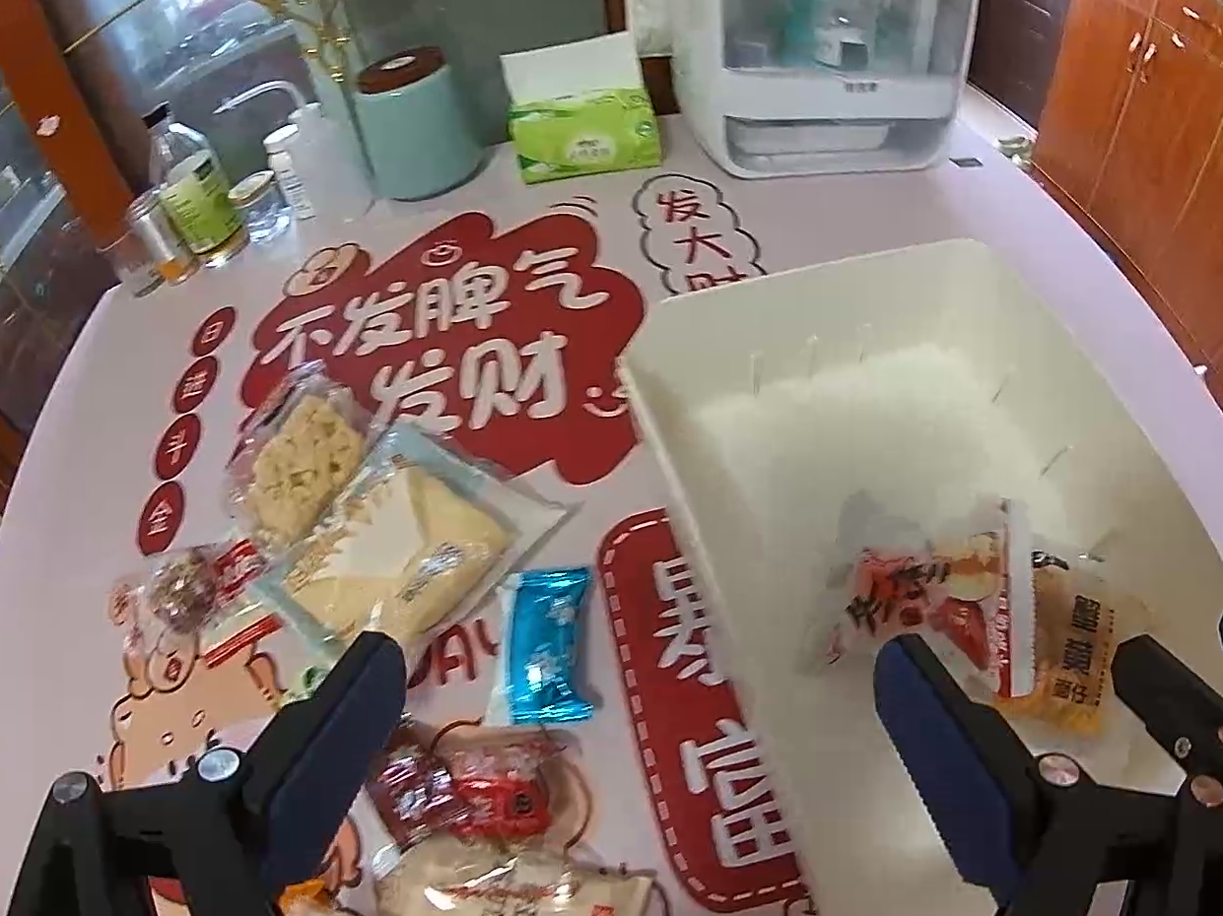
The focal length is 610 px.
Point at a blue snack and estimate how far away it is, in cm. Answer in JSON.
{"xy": [540, 604], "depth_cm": 27.7}
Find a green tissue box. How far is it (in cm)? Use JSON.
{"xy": [595, 132], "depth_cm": 46.2}
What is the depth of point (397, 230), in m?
0.484
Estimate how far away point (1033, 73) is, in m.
1.791
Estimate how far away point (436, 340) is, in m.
0.402
